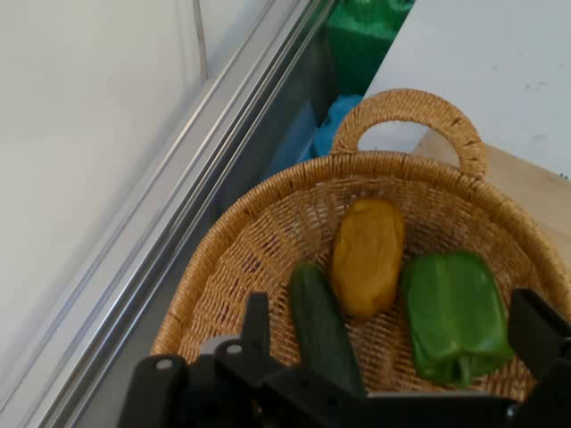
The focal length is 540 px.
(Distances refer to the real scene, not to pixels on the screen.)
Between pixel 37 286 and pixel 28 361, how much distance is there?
70 millimetres

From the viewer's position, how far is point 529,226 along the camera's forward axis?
0.360 meters

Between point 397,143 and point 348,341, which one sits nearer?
point 348,341

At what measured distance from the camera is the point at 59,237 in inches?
21.07

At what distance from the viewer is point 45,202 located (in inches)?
20.08

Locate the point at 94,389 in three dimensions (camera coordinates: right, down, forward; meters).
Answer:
(-0.181, 0.167, 0.515)

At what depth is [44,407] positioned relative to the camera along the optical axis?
0.486 meters

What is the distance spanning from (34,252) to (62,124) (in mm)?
124

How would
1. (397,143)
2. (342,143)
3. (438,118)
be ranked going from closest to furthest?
(438,118)
(342,143)
(397,143)

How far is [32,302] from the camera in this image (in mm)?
526

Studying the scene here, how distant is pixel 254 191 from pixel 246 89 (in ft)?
0.862

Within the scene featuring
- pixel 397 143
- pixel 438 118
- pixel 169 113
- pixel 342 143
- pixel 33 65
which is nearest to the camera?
pixel 438 118

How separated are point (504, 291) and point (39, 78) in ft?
1.364

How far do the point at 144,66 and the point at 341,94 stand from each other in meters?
0.400

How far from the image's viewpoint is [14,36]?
443 mm

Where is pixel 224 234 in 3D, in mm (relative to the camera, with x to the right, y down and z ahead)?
(-47, 16, 406)

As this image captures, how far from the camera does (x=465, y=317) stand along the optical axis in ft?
1.164

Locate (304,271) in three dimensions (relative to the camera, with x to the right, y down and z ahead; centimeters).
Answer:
(1.5, 4.7, 43.1)

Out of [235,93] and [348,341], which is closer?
[348,341]

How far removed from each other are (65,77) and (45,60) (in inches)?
0.99

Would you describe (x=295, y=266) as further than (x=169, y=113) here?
No

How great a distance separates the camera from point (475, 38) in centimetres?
56.4

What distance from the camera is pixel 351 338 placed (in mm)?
420
